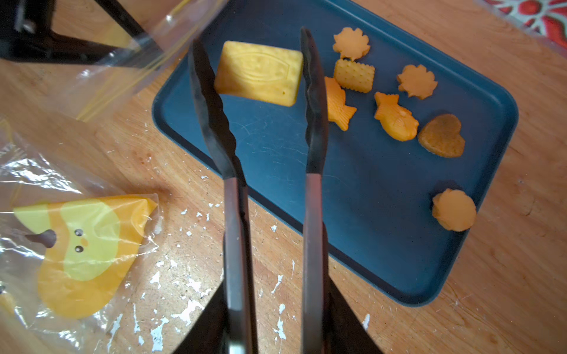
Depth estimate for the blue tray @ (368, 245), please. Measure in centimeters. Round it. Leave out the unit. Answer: 22
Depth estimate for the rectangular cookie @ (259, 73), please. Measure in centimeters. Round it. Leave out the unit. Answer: 11
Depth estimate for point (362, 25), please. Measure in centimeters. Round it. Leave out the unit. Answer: 27
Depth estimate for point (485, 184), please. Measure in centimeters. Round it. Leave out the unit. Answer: 23
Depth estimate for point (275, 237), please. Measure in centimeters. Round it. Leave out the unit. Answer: 23
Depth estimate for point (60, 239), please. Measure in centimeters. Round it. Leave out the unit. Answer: 20
